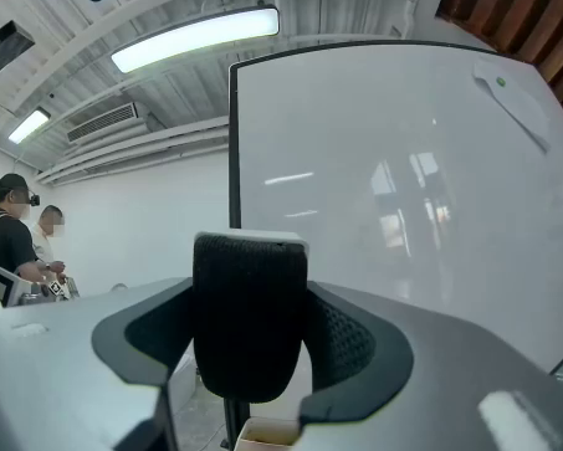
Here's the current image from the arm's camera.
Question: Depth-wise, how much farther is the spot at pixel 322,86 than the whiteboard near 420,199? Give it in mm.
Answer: 49

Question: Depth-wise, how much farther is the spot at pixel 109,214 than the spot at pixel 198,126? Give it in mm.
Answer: 427

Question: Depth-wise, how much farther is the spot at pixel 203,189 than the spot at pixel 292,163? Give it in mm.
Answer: 1682

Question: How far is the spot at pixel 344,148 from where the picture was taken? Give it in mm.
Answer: 297

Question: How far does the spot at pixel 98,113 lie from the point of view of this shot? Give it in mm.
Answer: 1316

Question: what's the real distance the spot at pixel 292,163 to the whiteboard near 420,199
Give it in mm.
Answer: 216

